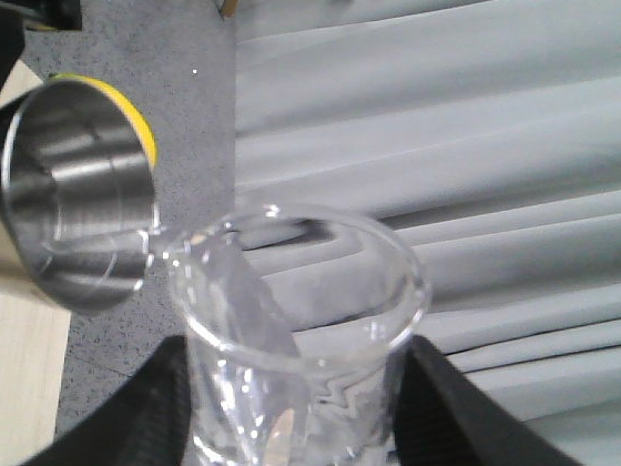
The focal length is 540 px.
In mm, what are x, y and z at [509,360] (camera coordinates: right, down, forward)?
(204, 130, 565)

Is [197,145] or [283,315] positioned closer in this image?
[283,315]

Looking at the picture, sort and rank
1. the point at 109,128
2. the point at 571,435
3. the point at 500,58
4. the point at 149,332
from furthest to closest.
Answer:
1. the point at 500,58
2. the point at 571,435
3. the point at 149,332
4. the point at 109,128

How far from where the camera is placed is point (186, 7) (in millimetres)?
699

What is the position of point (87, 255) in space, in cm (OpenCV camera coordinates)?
(-4.6, 0.5, 11.2)

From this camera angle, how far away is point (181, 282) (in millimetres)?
88

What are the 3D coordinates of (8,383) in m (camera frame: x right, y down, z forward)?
(-0.163, 0.081, 0.294)

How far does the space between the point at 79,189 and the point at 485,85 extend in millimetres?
744

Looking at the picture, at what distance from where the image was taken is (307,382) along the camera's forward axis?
0.220ft

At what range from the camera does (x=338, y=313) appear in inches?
4.97

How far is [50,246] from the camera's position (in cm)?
10.9

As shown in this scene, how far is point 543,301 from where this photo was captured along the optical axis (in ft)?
1.941

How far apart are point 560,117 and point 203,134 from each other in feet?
1.445

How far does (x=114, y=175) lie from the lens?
11.7cm

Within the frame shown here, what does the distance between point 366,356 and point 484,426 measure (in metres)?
0.026

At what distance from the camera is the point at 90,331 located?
398mm

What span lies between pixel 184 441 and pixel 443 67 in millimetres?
748

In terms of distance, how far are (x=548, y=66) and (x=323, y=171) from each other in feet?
1.106

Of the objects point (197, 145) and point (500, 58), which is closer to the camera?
point (197, 145)

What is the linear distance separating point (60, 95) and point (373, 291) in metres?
0.082

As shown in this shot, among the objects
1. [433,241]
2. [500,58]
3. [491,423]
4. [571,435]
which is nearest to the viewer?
[491,423]

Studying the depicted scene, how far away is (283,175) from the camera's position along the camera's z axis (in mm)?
763

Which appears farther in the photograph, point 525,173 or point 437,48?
point 437,48
